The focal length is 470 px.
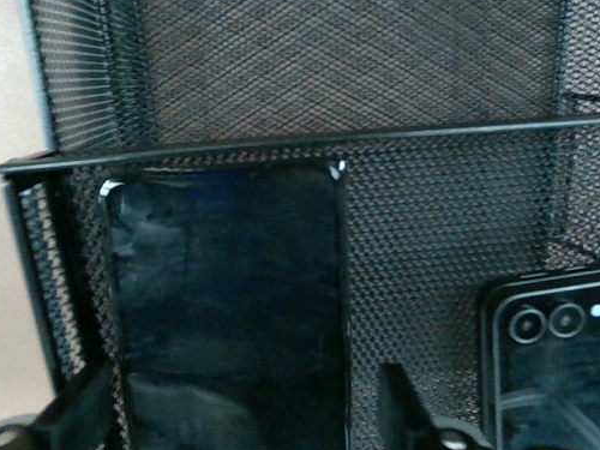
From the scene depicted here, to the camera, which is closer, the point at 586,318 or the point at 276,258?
the point at 276,258

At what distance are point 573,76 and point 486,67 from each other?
50 mm

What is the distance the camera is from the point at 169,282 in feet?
0.422

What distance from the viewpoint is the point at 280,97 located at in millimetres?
264

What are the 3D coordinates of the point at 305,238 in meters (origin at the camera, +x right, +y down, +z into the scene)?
(0.001, 0.004, 0.128)

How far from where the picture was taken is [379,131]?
13.4 cm

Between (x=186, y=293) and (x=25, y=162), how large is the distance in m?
0.055

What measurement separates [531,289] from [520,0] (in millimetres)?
181

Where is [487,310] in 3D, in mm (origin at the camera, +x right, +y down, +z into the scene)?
(68, 31, 173)

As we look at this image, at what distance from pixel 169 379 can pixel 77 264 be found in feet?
0.154

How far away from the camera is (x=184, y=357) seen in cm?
13.5

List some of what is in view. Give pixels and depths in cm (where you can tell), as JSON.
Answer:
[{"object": "black mesh tray", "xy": [312, 142]}, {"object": "small squarish black phone", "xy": [576, 378], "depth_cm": 18.1}, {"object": "long black phone", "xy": [228, 312], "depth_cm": 13.2}]

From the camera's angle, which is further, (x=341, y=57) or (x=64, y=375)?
(x=341, y=57)

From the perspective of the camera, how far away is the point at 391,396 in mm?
132

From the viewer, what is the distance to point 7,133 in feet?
0.831

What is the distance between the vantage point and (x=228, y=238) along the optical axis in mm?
126

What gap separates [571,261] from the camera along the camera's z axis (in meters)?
0.277

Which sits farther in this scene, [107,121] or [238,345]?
[107,121]
